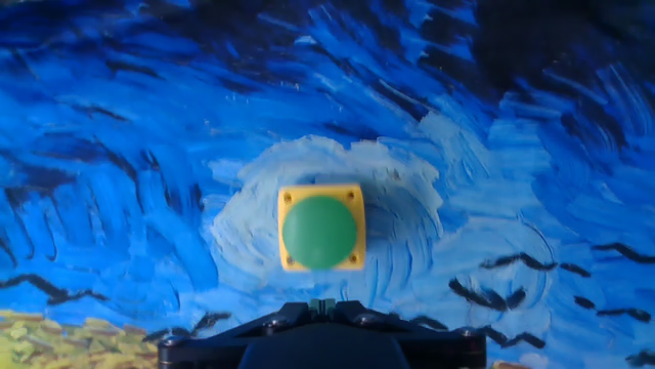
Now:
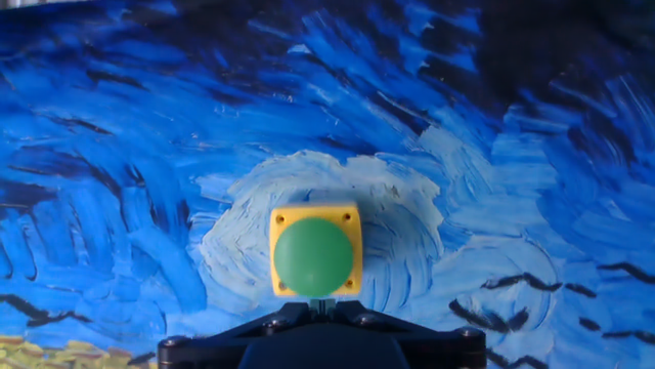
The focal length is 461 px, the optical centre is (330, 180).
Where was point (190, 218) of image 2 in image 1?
[202, 200]
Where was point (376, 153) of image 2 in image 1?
[377, 137]
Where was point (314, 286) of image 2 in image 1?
[321, 260]
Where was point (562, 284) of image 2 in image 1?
[557, 264]
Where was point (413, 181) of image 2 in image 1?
[414, 165]
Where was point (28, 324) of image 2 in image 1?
[48, 302]
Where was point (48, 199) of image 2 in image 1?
[68, 182]
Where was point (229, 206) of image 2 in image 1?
[239, 189]
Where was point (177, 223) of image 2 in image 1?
[190, 206]
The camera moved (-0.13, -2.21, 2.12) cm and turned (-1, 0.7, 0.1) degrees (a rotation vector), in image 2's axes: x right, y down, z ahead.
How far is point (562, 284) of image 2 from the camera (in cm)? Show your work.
Match in image 1: (557, 264)
Lens distortion: small
Without the rotation = (557, 264) rotated by (1, -0.7, -0.1) degrees = (550, 255)
Disparity in y = 255 - 284 = -29 px
Pixels from centre = 255 - 180 = 75 px
Depth = (focal length * move down - pixels from centre * move ahead) / disparity = (461 * (-2.21) - 75 * 2.12) / (-29) = (-1018.81 - 159) / (-29) = -1177.81 / (-29) = 40.6 cm
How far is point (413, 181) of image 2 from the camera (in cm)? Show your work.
Match in image 1: (414, 165)
Lens distortion: small
Without the rotation = (414, 165) rotated by (1, -0.7, -0.1) degrees = (408, 157)
Disparity in y = 157 - 181 = -24 px
Pixels from centre = 157 - 180 = -23 px
Depth = (focal length * move down - pixels from centre * move ahead) / disparity = (461 * (-2.21) - (-23) * 2.12) / (-24) = (-1018.81 - (-48.76)) / (-24) = -970.05 / (-24) = 40.4 cm
